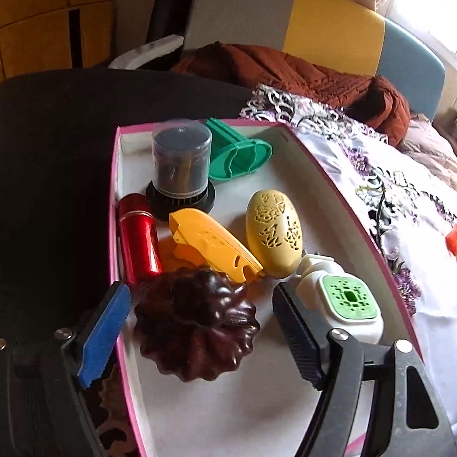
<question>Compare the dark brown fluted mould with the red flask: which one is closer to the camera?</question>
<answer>The dark brown fluted mould</answer>
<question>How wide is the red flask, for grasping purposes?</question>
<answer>24mm</answer>
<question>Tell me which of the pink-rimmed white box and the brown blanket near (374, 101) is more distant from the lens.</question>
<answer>The brown blanket</answer>
